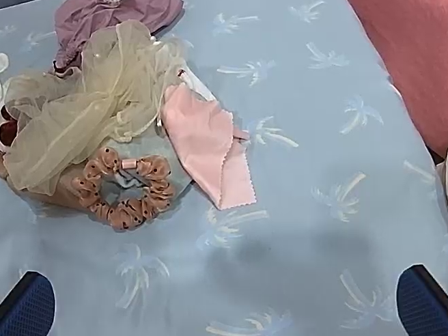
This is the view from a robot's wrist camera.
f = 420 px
If the camera turned away from the brown scrunchie by mistake, from which edge of the view would the brown scrunchie leave, right or left? Answer: left
To spot the brown scrunchie near the end of an edge-to-edge sweep of the photo, should the sweep begin at the left or right edge? Answer: right
